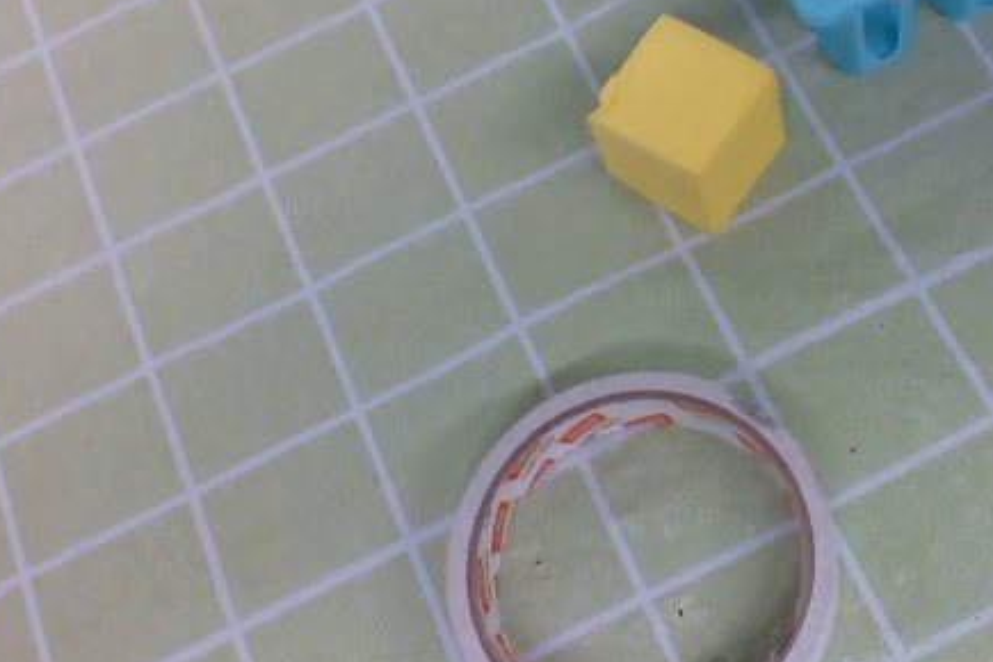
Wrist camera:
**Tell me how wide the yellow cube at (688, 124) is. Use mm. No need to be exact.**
48 mm

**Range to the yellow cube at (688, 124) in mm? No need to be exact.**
347 mm

